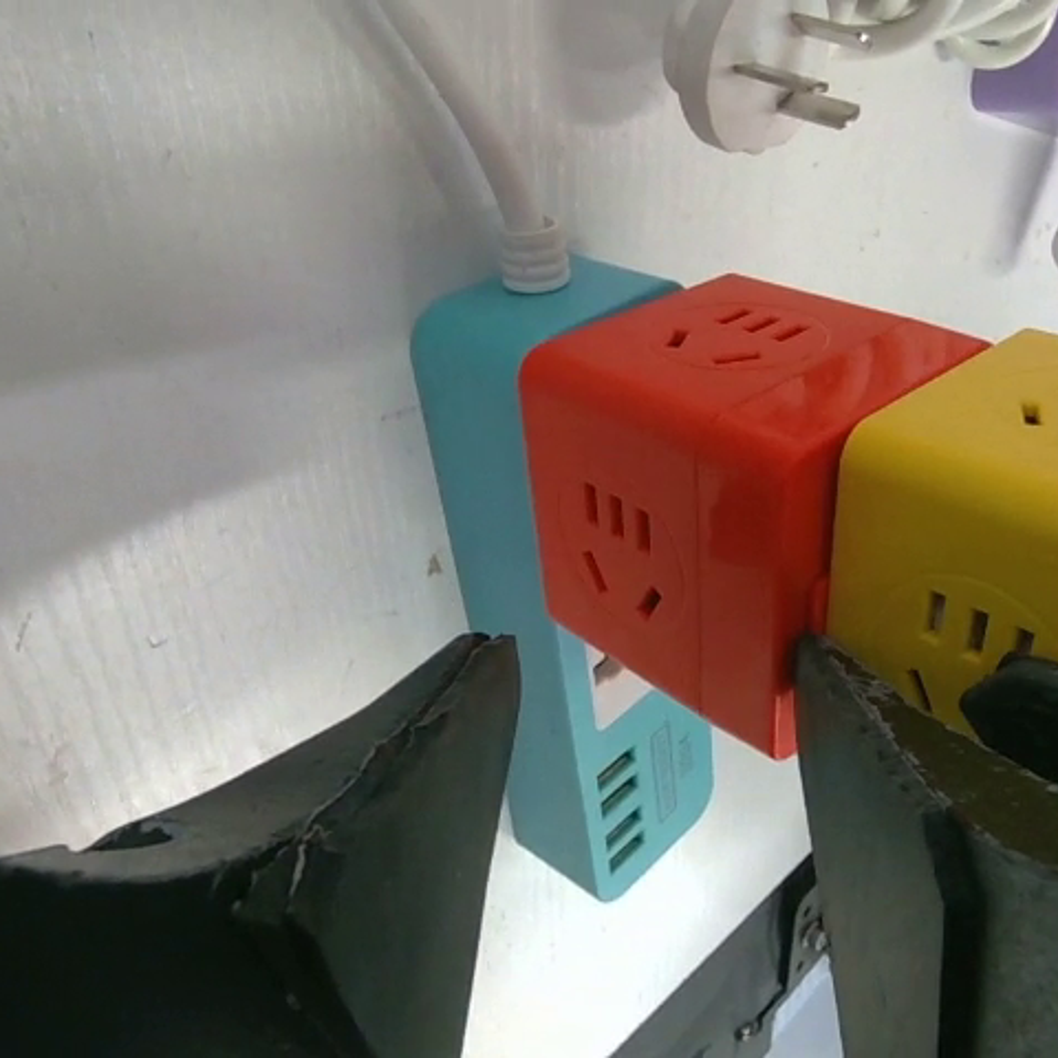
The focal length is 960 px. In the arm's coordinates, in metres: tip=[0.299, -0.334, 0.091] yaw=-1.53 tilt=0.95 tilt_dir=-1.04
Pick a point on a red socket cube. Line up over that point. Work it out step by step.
Red socket cube: at (704, 497)
Spot straight below the gripper: (375, 526)
Error right in the picture ≈ 0.008 m
Error up in the picture ≈ 0.026 m
Picture right, in the arm's axes = (cos(yaw), sin(yaw)) = (cos(-1.53), sin(-1.53)) = (0.041, -0.999)
Picture up, in the arm's axes = (-sin(yaw), cos(yaw)) = (0.999, 0.041)
Move = error right × picture right + error up × picture up = 0.008 × (0.041, -0.999) + 0.026 × (0.999, 0.041) = (0.026, -0.007) m
New position = tip + move = (0.299, -0.334) + (0.026, -0.007) = (0.325, -0.341) m
Length of the move = √(0.026² + (-0.007)²) = 0.027 m
Lined up before the move (within 0.02 m)? 0.027 ≥ 0.02, so no
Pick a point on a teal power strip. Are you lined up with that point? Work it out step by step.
Teal power strip: at (483, 419)
Spot straight below the gripper: (375, 526)
Error right in the picture ≈ 0.012 m
Error up in the picture ≈ 0.024 m
Picture right, in the arm's axes = (cos(yaw), sin(yaw)) = (cos(-1.53), sin(-1.53)) = (0.041, -0.999)
Picture up, in the arm's axes = (-sin(yaw), cos(yaw)) = (0.999, 0.041)
Move = error right × picture right + error up × picture up = 0.012 × (0.041, -0.999) + 0.024 × (0.999, 0.041) = (0.024, -0.011) m
New position = tip + move = (0.299, -0.334) + (0.024, -0.011) = (0.323, -0.345) m
Length of the move = √(0.024² + (-0.011)²) = 0.026 m
Lined up (within 0.02 m)? 0.026 ≥ 0.02, so no
